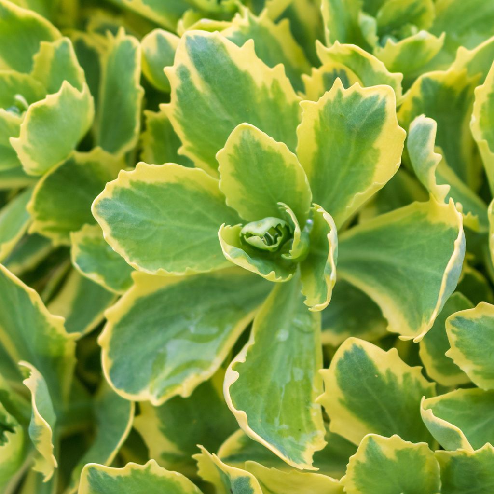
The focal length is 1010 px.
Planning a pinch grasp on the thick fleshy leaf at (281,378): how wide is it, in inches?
0.9in
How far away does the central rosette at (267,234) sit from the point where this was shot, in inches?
9.2in
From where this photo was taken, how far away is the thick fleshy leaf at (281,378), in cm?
23.9cm
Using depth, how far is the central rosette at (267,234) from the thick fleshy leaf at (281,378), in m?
0.034m
